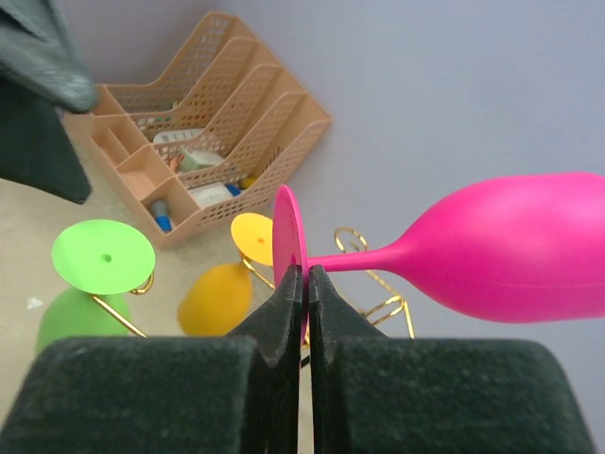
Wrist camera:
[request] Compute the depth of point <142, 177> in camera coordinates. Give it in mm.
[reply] 707
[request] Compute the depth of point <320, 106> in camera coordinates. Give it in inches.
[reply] 30.0
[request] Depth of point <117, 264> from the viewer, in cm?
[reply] 30.1
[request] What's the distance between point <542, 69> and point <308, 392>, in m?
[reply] 0.655
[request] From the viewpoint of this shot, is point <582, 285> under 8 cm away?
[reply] No
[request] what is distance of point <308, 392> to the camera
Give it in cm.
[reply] 9.8
